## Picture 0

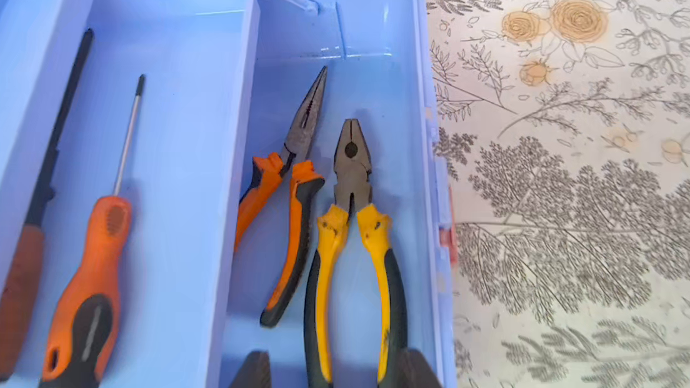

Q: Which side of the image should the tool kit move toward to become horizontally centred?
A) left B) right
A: B) right
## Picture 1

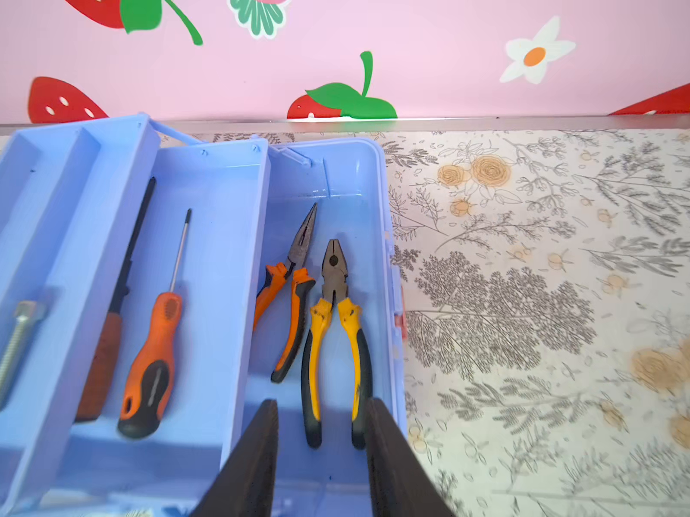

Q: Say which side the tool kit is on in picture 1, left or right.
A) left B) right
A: A) left
